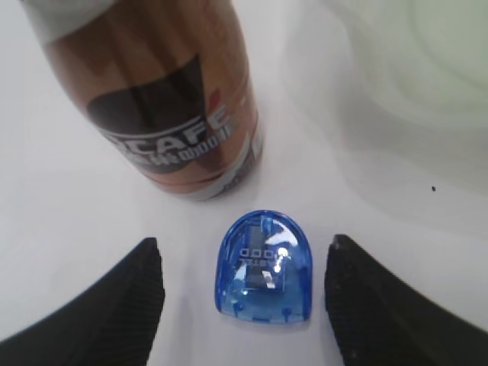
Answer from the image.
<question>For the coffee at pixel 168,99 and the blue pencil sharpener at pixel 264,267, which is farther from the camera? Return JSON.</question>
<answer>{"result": "blue pencil sharpener"}</answer>
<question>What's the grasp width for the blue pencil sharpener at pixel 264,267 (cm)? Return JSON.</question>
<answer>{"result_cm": 3.6}</answer>
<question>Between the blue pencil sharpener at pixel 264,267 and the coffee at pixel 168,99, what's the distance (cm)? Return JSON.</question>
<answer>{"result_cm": 7.5}</answer>
